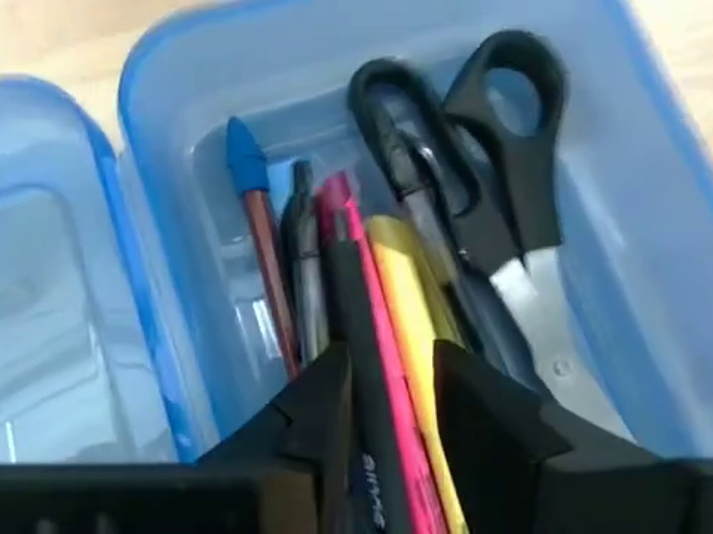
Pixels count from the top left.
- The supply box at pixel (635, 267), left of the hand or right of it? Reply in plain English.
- Pretty sure it's right.
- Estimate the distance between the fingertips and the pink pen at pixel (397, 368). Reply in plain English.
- 0.7 inches from the fingertips.
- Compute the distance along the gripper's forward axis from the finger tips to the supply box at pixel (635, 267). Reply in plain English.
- That'd be 1.7 inches.
